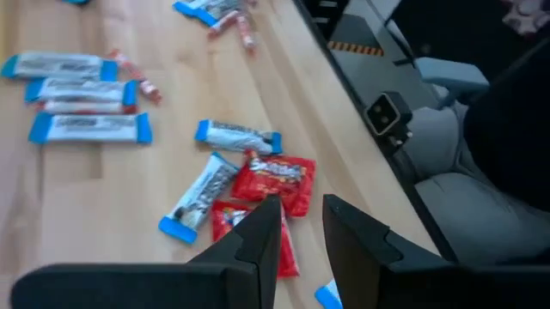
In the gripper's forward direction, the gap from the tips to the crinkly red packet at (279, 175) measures 165 millimeters.
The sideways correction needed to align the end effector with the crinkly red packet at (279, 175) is 8 millimeters left.
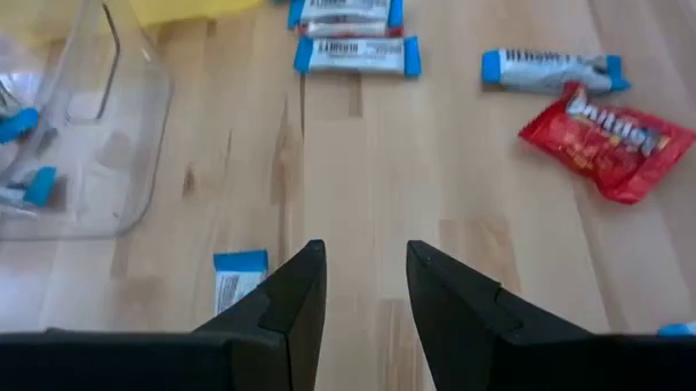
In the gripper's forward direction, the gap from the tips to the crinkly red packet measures 127 millimeters.
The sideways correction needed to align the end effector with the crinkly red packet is 164 millimeters right.
